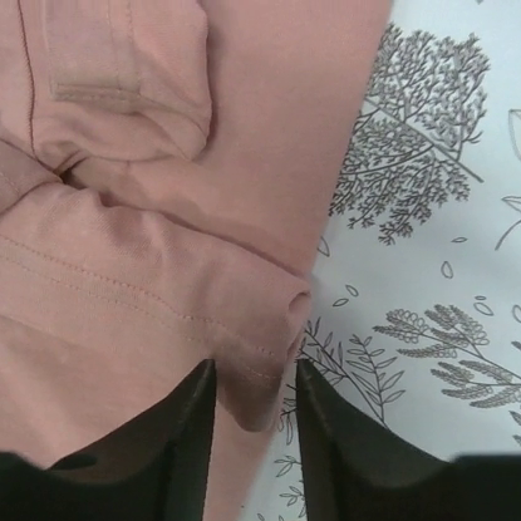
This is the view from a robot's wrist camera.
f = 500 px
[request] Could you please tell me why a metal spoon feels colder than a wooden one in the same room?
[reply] Metal conducts heat away from your hand faster than wood does, so it feels colder even at the same temperature.
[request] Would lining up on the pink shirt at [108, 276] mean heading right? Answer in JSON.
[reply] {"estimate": false}
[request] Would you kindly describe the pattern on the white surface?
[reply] It is printed with dark line drawings of leafy sprigs, branching plants and small loose leaves.
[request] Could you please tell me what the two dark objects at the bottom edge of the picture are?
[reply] Gripper fingers
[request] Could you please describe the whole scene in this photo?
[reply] A dusty pink garment with stitched seams lies partly folded on a white surface printed with dark plant drawings. Two dark gripper fingers reach in from the bottom edge, on either side of a folded end of the pink fabric.
